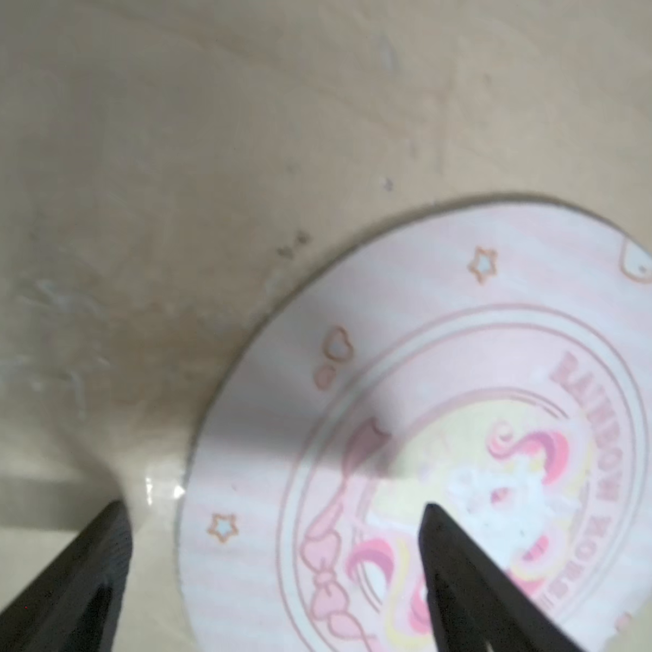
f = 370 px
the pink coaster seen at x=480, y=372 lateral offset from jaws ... right 5.0 centimetres
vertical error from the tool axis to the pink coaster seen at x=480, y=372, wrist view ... up 3.3 centimetres
